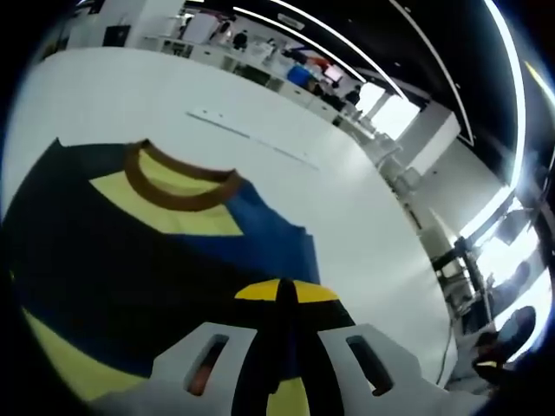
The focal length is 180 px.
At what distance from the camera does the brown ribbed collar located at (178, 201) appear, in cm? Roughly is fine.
Roughly 15cm from the viewpoint.
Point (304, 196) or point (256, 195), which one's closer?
Point (256, 195) is nearer the lens.
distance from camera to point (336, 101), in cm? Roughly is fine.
Close to 216cm.
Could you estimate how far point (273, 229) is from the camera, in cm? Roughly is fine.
19cm from the camera.
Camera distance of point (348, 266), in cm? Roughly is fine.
It's about 23cm away.
